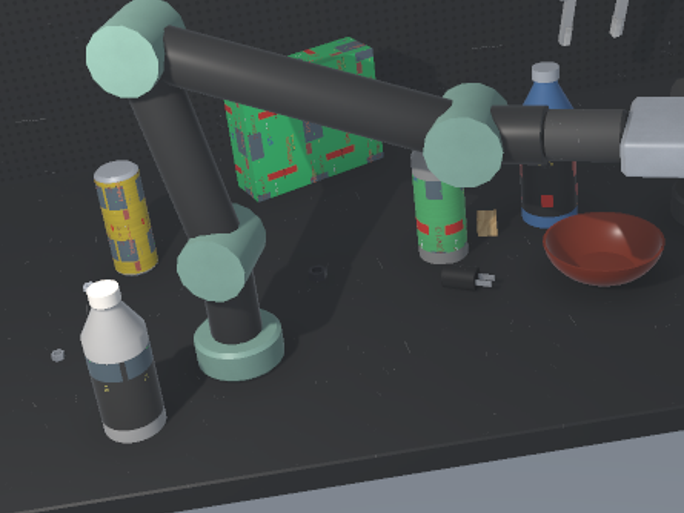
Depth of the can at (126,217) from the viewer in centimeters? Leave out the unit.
132
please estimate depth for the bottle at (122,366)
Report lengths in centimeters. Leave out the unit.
105
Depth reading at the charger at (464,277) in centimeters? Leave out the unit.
125
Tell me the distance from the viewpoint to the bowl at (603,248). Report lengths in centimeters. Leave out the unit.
129
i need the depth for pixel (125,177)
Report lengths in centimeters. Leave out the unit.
130
